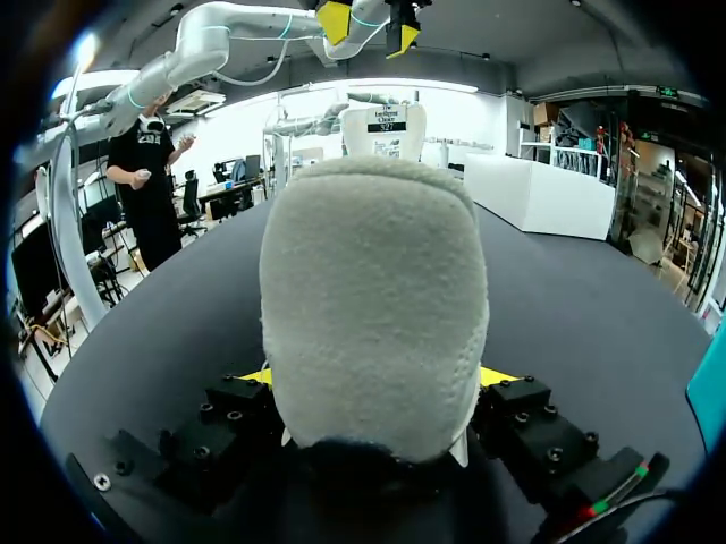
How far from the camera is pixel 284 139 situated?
1689mm

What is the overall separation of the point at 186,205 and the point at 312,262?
4.104 metres

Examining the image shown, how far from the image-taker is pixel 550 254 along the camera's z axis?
31.1 cm

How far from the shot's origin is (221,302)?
0.207 metres

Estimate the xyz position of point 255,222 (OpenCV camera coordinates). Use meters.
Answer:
(-0.276, -0.125, 0.468)

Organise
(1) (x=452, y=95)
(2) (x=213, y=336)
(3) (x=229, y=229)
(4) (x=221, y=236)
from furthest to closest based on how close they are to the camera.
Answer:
(1) (x=452, y=95)
(3) (x=229, y=229)
(4) (x=221, y=236)
(2) (x=213, y=336)

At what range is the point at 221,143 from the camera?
3.740m

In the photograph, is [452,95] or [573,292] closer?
[573,292]

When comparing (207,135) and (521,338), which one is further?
(207,135)

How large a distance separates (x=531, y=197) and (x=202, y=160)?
5.980m

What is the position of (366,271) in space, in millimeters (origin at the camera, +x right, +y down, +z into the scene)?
(-3, -2, 55)

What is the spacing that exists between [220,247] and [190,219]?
373.7 cm

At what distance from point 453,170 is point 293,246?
2.283 meters

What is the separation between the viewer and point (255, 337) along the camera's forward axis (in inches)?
6.58

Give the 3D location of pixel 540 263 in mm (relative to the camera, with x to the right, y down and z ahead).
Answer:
(226, -22, 281)

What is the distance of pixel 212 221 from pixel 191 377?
16.198ft

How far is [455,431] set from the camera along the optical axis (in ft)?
0.201

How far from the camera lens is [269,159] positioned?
6.082 feet

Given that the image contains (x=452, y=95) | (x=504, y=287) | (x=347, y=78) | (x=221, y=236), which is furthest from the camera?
(x=452, y=95)

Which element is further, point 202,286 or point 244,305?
point 202,286

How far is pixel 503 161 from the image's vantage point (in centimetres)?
42.8

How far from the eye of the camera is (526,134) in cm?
352.8

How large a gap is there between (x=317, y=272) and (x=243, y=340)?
0.492ft
